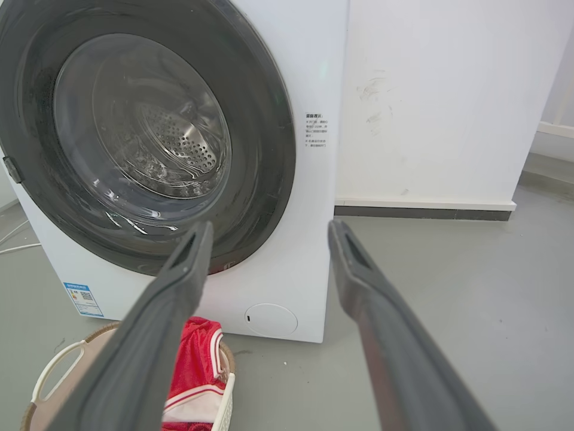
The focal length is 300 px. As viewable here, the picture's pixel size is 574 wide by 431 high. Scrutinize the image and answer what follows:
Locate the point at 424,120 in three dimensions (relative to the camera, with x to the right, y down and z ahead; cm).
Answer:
(41.8, -29.4, 93.8)

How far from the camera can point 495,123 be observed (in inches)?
36.56

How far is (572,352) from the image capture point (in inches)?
26.13

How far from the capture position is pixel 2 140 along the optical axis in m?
0.432

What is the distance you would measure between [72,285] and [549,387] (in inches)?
40.67

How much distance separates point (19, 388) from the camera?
58.0 cm

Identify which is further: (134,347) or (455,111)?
(455,111)

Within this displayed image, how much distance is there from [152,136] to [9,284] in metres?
0.823

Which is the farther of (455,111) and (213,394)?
(455,111)

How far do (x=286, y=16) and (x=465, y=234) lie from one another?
0.961 meters

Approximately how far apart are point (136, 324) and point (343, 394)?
635 millimetres

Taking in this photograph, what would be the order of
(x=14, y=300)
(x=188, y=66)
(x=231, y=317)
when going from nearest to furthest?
(x=188, y=66) < (x=231, y=317) < (x=14, y=300)

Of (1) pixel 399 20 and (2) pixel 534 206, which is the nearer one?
(1) pixel 399 20

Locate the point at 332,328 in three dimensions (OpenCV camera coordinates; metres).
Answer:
(0.105, 0.270, 0.724)

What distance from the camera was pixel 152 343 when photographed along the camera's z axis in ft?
0.217

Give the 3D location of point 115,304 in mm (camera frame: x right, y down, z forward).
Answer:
(-400, 207, 660)

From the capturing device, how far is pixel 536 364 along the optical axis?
644mm

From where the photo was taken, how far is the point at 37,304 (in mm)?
785

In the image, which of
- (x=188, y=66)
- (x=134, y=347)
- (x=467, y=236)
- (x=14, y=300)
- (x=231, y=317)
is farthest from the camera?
(x=467, y=236)

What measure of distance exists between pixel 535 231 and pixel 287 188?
3.428 ft

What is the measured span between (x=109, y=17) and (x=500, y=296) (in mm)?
1011

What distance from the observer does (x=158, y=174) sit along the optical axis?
531 mm

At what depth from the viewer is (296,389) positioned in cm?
59.9
